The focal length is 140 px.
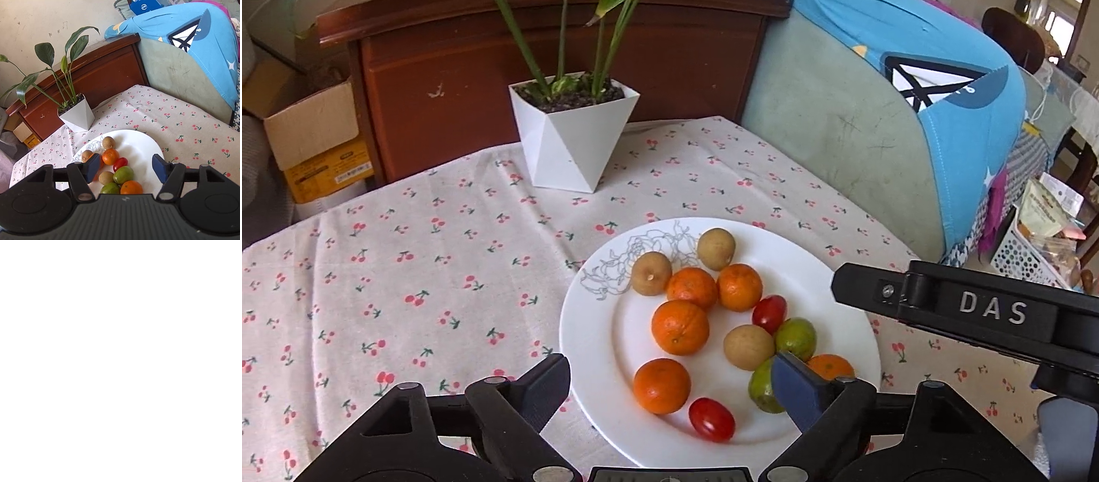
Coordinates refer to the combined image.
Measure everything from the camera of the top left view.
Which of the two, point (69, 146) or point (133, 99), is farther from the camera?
point (133, 99)

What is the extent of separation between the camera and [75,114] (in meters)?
0.352

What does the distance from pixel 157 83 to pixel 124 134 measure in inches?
10.46

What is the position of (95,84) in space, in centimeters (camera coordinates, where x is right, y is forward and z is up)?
(-8.0, 43.4, 11.5)

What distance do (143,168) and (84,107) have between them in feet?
0.737

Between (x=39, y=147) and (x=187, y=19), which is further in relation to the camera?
(x=39, y=147)

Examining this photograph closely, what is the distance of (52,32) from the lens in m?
0.590

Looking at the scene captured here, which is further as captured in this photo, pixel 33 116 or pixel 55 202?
pixel 33 116

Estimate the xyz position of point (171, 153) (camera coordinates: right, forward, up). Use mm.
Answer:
(90, 225, -58)

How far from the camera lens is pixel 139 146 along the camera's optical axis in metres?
0.258

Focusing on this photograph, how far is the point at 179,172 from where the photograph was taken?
0.249 ft

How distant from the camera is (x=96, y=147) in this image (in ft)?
0.984

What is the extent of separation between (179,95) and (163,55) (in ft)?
0.414

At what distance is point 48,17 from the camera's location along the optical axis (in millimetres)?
533

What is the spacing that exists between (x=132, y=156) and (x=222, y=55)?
0.262 meters

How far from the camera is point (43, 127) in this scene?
0.424 meters

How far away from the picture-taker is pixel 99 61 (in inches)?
15.76
